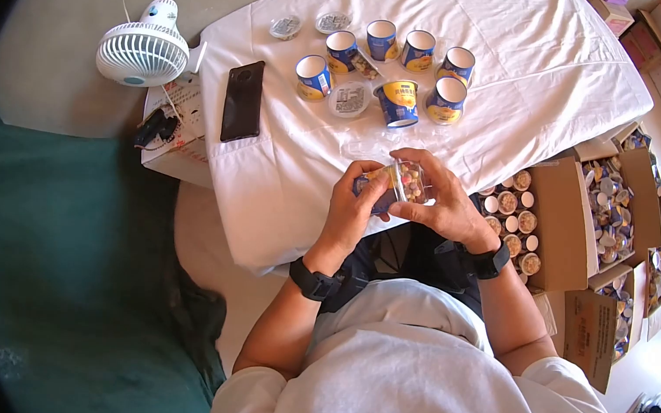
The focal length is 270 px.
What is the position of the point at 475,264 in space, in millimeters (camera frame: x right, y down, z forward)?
(174, 72, 288)

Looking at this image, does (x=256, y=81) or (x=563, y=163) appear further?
(x=563, y=163)

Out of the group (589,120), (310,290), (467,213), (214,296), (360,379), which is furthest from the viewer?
(214,296)

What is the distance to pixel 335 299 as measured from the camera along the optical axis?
337 millimetres

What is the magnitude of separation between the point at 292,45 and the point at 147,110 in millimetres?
458

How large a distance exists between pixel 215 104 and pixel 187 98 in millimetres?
188

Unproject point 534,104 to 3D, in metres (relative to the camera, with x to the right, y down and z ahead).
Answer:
(0.373, -0.197, 0.367)

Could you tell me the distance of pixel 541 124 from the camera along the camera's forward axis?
360 millimetres

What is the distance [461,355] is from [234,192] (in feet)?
1.30

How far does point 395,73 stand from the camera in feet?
1.35

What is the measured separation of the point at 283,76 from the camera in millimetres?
442

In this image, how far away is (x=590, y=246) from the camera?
575 millimetres

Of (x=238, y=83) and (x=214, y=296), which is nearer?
(x=238, y=83)

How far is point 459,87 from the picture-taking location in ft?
1.11

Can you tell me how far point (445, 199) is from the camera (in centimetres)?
27.6

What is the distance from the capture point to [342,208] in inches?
11.85

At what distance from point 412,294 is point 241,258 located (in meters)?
0.28

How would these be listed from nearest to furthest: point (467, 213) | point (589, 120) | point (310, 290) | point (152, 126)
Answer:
point (467, 213) → point (310, 290) → point (589, 120) → point (152, 126)

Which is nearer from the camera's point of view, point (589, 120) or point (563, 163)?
point (589, 120)

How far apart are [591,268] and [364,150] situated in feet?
2.94

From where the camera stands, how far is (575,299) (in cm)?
65.0

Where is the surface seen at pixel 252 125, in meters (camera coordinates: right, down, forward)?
(-0.136, -0.137, 0.432)

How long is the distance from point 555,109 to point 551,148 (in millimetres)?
101
